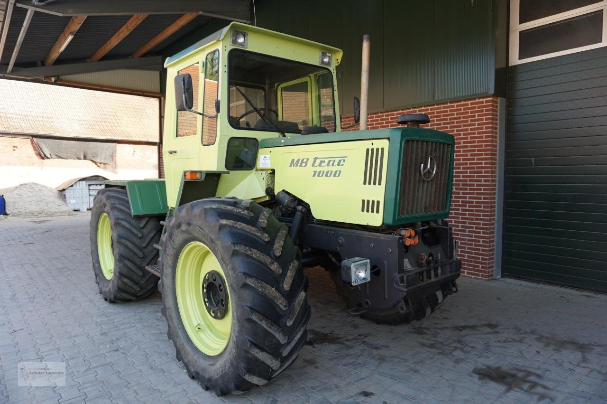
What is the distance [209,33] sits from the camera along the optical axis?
12305mm

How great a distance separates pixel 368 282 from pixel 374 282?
0.06m

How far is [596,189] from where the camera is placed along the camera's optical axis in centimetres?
538

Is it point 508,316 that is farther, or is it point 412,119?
point 508,316

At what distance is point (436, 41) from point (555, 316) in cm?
416

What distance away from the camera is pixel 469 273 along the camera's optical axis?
6.23 meters

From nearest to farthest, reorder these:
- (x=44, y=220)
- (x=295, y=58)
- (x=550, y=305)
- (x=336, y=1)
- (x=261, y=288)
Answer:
(x=261, y=288) → (x=295, y=58) → (x=550, y=305) → (x=336, y=1) → (x=44, y=220)

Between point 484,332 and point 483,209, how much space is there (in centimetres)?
236

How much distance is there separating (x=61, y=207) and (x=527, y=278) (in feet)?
51.0

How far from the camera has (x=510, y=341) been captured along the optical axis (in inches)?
154

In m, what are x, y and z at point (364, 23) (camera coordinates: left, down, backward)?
(-1.08, -3.15, -7.49)

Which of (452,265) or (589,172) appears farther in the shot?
(589,172)

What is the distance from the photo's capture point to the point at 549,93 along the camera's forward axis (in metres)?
5.74

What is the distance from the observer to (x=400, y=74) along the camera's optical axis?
275 inches

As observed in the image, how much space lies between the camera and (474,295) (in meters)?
5.30

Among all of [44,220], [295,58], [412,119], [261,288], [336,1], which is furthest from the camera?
[44,220]

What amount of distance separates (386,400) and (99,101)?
1973cm

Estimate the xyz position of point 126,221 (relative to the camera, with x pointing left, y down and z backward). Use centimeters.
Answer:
(192, 22, -459)

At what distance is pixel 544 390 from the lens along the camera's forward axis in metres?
3.04

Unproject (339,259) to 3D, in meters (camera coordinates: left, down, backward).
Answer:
(-0.30, 0.49, -3.60)

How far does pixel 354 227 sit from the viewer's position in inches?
132

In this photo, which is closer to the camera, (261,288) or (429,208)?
(261,288)

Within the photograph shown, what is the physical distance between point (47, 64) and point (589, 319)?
14.9m
